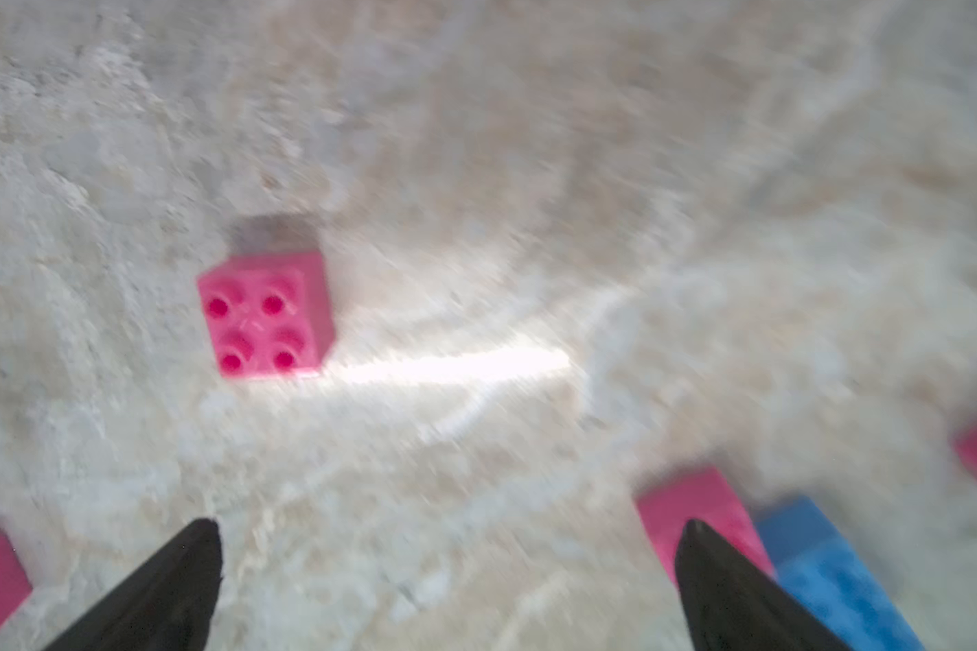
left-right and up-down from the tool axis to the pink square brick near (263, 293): 0.054 meters to the left; 0.028 meters up.
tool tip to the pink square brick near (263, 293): 0.078 meters.
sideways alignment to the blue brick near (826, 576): 0.119 meters to the right.
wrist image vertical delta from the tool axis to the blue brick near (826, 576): 0.059 meters down.
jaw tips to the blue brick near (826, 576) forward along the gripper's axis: 0.032 meters.
